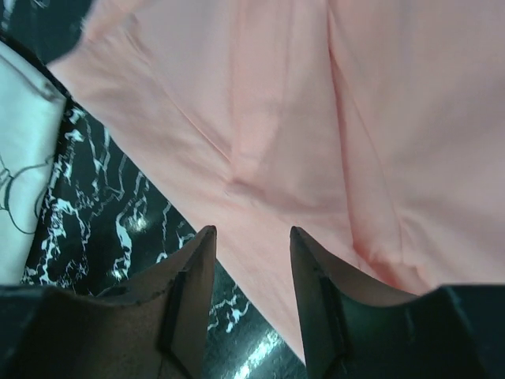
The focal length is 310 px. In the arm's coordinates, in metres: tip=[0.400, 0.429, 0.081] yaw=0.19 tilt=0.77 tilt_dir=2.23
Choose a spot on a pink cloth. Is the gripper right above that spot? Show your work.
Pink cloth: at (344, 120)
Spot straight below the gripper: (286, 208)
Error right in the picture ≈ 0.033 m
Error up in the picture ≈ 0.054 m
Picture right, in the arm's axes = (cos(yaw), sin(yaw)) = (cos(0.19), sin(0.19)) = (0.982, 0.189)
Picture up, in the arm's axes = (-sin(yaw), cos(yaw)) = (-0.189, 0.982)
Move = error right * picture right + error up * picture up = 0.033 * (0.982, 0.189) + 0.054 * (-0.189, 0.982) = (0.022, 0.059) m
Target = tip + move = (0.400, 0.429) + (0.022, 0.059) = (0.422, 0.488) m
Length of the move = sqrt(0.022^2 + 0.059^2) = 0.063 m
Lined up (within 0.02 m)? 0.063 >= 0.02, so no
